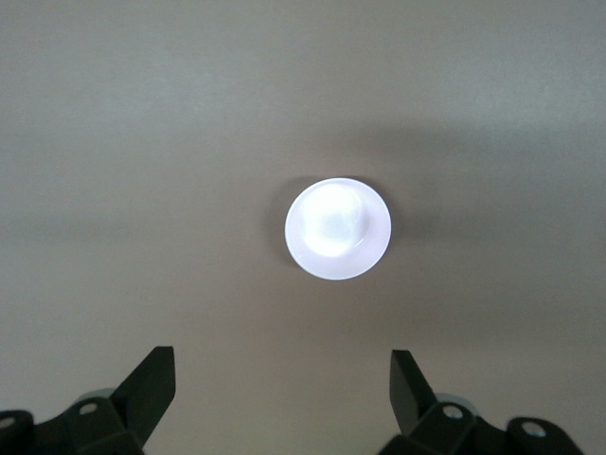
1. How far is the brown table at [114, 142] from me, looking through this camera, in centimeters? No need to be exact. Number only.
42
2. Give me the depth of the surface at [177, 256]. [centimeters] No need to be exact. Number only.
46
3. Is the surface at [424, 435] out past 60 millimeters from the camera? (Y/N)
Y
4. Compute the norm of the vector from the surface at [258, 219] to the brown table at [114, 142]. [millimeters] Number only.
188
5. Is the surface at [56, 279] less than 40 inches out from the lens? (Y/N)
Y
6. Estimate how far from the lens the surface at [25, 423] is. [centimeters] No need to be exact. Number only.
10
